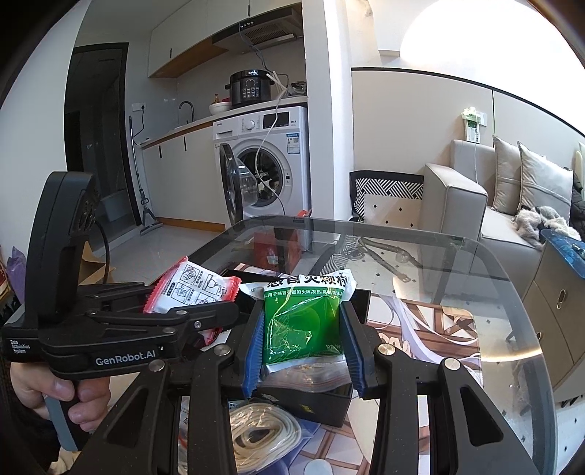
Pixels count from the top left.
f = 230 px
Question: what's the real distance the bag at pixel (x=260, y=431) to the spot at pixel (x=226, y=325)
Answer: about 9.5 centimetres

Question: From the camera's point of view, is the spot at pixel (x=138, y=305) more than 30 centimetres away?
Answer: no

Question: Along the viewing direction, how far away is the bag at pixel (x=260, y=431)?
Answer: about 13.5 centimetres

